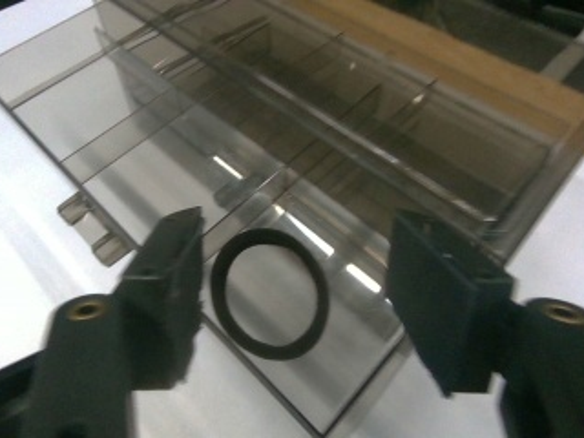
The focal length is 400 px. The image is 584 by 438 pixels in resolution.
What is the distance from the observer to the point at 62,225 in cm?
23.8

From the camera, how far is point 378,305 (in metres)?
0.220

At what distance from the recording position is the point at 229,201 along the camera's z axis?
254 mm

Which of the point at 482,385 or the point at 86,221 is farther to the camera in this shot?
the point at 86,221

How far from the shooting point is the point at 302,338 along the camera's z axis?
13.5 centimetres

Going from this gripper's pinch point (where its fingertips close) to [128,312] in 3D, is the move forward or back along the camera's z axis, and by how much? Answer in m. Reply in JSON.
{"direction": "back", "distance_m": 0.043}

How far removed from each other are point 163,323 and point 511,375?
0.062 m

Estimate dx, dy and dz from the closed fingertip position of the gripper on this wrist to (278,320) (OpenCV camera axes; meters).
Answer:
(-0.006, 0.048, 0.102)

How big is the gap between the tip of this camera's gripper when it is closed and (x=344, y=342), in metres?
0.117

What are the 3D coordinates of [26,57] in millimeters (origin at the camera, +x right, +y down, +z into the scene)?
(-132, -80, 185)

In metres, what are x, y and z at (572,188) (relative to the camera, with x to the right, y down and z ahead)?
(0.183, -0.020, 0.277)

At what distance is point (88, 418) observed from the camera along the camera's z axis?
4.4cm

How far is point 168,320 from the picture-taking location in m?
0.071

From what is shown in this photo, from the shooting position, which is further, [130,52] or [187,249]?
[130,52]

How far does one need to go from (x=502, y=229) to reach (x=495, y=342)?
0.212 feet

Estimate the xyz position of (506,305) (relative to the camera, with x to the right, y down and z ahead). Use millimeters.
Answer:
(38, 15, 74)

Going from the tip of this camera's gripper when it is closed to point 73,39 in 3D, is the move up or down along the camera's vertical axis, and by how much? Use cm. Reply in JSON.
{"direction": "up", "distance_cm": 10.3}

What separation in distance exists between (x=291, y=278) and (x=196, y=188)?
0.088 m

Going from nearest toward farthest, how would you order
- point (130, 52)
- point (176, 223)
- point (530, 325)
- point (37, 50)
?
point (530, 325)
point (176, 223)
point (37, 50)
point (130, 52)

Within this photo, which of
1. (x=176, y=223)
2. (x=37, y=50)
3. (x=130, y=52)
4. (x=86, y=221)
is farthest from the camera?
(x=130, y=52)

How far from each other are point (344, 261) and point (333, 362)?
56mm

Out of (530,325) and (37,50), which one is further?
(37,50)

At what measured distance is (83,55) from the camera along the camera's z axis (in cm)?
20.9

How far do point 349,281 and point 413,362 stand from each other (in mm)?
51

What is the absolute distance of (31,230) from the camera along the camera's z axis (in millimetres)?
234

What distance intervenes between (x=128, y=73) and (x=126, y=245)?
0.136 meters

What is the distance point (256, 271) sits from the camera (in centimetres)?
23.0
